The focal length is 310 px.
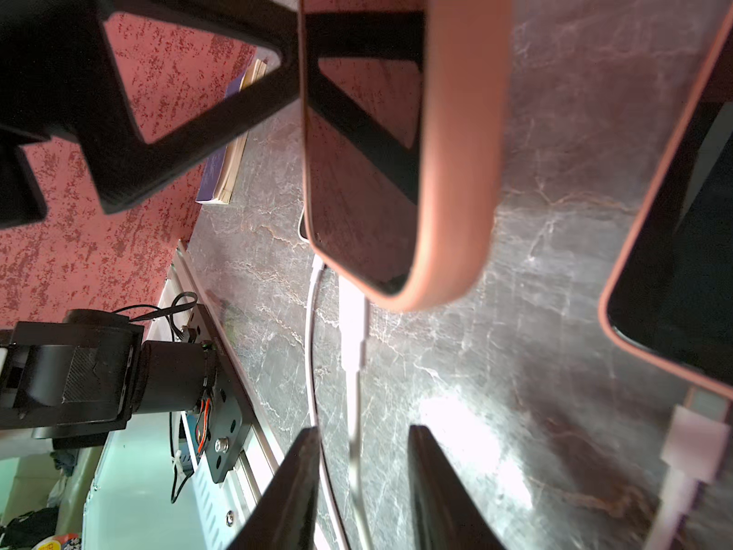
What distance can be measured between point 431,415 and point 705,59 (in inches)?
6.46

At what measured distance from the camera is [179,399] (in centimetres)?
29.0

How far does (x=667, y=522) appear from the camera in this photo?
0.310ft

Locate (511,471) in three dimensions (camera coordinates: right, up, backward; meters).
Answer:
(0.057, -0.072, -0.125)

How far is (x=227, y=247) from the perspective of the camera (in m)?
0.382

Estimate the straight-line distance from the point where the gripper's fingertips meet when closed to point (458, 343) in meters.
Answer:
0.073

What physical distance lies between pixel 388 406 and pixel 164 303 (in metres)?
0.517

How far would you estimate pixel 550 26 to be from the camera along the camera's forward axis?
146mm

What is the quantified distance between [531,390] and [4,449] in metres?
0.326

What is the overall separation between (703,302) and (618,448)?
50 mm

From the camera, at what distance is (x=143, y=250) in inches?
20.71

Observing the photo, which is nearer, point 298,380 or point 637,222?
point 637,222

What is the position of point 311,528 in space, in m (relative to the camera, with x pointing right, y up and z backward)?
(-0.016, -0.067, -0.088)

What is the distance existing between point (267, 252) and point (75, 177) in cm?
37.2

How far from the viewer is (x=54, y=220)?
17.46 inches

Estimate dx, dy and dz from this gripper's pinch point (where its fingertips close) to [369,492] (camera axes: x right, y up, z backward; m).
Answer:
(0.003, -0.059, -0.072)

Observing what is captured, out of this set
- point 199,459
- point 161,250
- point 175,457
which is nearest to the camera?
point 199,459

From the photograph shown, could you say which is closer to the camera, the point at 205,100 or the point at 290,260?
the point at 290,260

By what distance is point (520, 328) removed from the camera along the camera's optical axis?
0.132 m

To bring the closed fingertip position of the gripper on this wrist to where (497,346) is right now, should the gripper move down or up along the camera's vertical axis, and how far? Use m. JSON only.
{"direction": "up", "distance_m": 0.020}

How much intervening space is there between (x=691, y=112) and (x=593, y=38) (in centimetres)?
5.5

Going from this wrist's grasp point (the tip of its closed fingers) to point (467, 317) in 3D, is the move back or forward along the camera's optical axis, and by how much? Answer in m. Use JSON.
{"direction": "forward", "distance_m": 0.053}

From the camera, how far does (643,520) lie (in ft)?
0.322

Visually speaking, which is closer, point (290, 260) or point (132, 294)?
point (290, 260)

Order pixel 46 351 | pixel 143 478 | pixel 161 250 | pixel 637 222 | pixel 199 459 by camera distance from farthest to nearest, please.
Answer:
1. pixel 161 250
2. pixel 143 478
3. pixel 199 459
4. pixel 46 351
5. pixel 637 222

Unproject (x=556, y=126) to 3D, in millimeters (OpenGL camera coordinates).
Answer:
(83, 61, -137)

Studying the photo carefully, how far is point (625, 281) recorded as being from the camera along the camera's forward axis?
106mm
